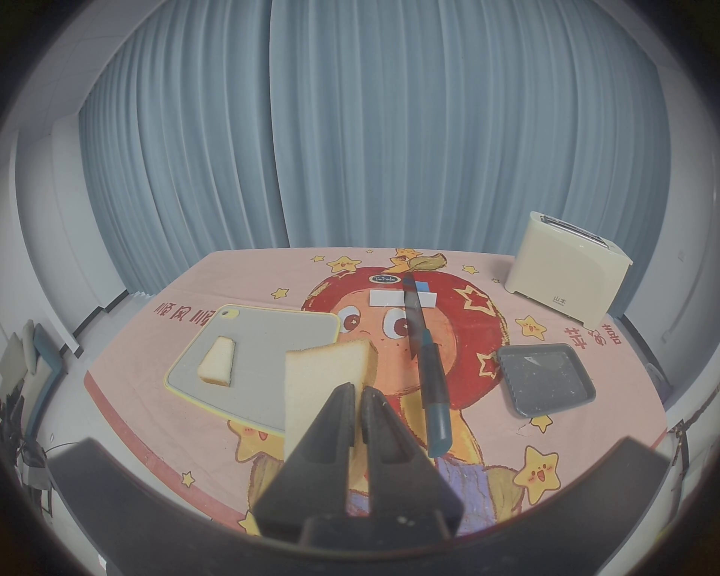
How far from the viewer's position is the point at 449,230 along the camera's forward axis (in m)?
0.962

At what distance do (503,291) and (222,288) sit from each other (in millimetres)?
637

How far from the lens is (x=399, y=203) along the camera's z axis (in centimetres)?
91.8

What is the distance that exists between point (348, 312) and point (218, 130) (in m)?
1.262

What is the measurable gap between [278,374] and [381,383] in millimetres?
134

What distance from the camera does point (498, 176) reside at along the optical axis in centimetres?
78.1

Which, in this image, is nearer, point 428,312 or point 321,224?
point 428,312

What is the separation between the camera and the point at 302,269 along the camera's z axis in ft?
1.519

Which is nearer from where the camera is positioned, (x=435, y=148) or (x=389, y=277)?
(x=389, y=277)

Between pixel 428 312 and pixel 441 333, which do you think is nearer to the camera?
pixel 441 333

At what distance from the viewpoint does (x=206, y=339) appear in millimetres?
279

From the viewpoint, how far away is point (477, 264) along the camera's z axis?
455mm

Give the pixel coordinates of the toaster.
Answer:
[567, 270]

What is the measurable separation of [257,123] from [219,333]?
1.017 m

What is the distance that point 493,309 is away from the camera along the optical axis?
12.49 inches

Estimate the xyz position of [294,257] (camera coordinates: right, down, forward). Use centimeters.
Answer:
(-18.0, -8.5, 52.4)

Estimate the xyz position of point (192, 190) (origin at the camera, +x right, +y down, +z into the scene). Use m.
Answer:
(-1.095, -0.640, 0.947)

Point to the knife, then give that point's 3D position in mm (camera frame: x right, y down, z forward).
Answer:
(428, 368), at (65, 77, 172)

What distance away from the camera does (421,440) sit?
164 mm

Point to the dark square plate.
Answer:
(545, 378)
